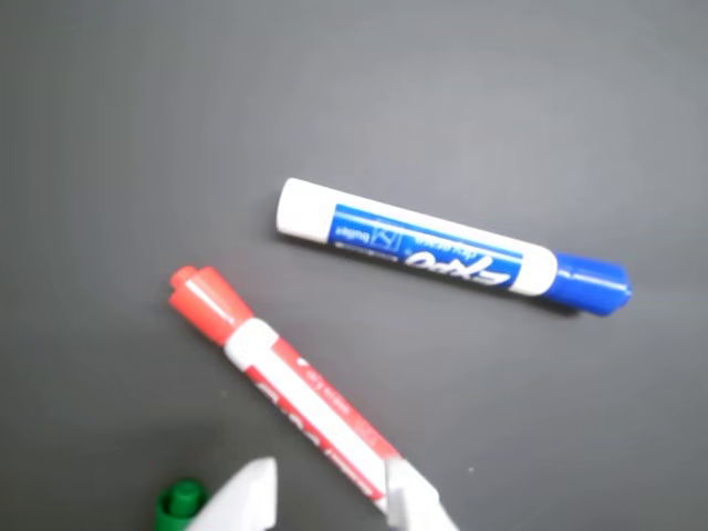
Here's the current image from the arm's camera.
With a dark bar growing down from the image's top, would the green marker at (180,502) stay uncovered longer than the blue-capped marker at (315,212)?
Yes.
Of the left or right border of the picture, which does the green marker at (180,502) sit away from?
Right.
If the robot collected items in top-down order as shown in the photo, which of the green marker at (180,502) or the blue-capped marker at (315,212) would be collected earlier?
The blue-capped marker.
As a shutter curtain closes across the frame starting from the left, which is hidden last, the green marker at (180,502) or the blue-capped marker at (315,212)?
The blue-capped marker.
